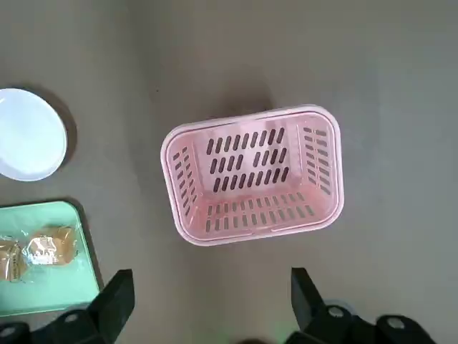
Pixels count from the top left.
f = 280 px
Does the extended centerline of the gripper come within 3.2 centimetres of the small pink basket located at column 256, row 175?
[1] Yes [2] No
[2]
How deep is the small pink basket relative to the fingertips, in the gripper's pointing direction?
[1] 43.4 centimetres [2] 91.1 centimetres [3] 191.3 centimetres
[1]
